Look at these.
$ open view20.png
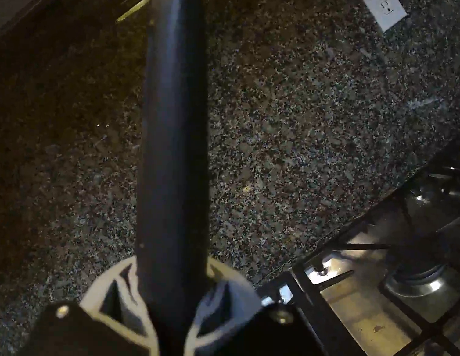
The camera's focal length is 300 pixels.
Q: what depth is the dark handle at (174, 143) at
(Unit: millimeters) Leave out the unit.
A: 82
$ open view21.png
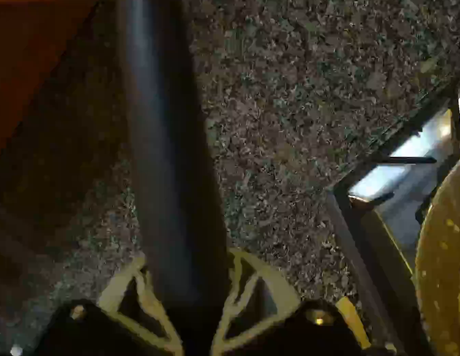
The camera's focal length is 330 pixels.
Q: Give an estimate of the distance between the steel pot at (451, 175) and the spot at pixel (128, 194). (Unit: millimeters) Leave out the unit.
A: 485
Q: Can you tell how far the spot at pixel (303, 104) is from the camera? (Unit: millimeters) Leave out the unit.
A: 505
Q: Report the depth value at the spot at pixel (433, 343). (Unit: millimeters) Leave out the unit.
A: 165
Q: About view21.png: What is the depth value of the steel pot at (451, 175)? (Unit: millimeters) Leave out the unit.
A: 223
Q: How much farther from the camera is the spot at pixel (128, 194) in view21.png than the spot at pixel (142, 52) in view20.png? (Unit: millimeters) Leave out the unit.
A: 113
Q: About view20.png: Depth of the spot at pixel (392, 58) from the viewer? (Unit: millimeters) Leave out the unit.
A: 543
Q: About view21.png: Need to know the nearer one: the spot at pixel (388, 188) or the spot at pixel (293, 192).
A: spot at pixel (388, 188)
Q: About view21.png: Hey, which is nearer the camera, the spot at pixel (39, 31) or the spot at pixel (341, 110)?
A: spot at pixel (39, 31)
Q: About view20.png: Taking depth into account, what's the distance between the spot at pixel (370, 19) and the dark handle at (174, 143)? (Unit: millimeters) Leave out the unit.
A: 586
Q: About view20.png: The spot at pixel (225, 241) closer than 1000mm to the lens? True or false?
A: true
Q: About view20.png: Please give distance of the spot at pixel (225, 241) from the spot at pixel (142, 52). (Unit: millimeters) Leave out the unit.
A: 359
